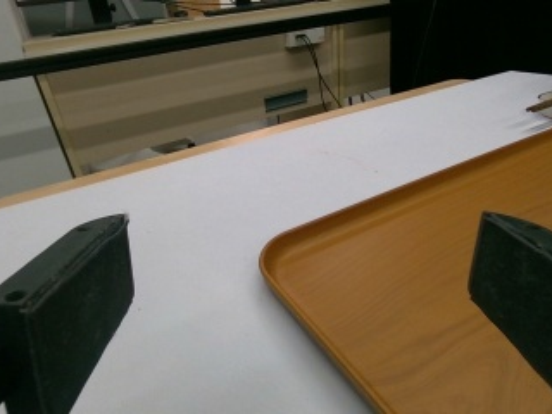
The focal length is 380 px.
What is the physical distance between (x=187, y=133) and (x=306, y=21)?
0.597 meters

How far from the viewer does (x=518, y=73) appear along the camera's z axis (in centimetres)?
62.5

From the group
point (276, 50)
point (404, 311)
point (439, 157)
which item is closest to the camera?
point (404, 311)

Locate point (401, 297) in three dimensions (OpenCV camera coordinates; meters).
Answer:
(0.067, 0.049, 0.204)

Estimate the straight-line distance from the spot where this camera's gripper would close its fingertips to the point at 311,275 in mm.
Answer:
119

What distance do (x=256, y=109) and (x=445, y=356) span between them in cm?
146.1

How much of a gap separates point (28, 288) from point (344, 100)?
1744mm

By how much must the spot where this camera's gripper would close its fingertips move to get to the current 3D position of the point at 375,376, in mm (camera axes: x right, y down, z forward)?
(38, 67, 50)

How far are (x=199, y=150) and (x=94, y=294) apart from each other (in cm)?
44.8

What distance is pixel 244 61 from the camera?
143.4 centimetres

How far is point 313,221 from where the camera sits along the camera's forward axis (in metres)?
0.257

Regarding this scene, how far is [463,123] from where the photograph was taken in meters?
0.441

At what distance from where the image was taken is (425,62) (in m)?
1.419

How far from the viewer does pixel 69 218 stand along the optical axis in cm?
32.8

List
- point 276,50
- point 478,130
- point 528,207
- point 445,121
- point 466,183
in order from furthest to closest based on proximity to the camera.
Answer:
1. point 276,50
2. point 445,121
3. point 478,130
4. point 466,183
5. point 528,207

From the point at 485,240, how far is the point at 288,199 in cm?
23.0

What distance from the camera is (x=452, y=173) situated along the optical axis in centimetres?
31.0

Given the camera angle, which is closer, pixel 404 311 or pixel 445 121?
pixel 404 311

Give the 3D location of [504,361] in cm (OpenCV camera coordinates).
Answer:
(9.8, 6.7, 16.4)

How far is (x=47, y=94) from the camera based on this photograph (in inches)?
46.28

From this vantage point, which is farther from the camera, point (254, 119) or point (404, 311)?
point (254, 119)

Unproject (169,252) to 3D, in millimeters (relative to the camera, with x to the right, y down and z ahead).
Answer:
(-76, 33, 265)

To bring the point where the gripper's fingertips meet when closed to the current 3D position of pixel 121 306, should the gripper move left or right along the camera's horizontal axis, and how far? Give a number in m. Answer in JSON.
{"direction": "left", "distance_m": 0.041}

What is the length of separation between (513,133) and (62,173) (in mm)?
1306

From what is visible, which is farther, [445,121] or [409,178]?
[445,121]

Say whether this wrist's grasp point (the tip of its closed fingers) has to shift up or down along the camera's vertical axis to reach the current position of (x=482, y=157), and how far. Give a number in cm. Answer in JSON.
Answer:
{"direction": "up", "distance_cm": 4.9}

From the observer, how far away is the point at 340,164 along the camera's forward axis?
0.371 m
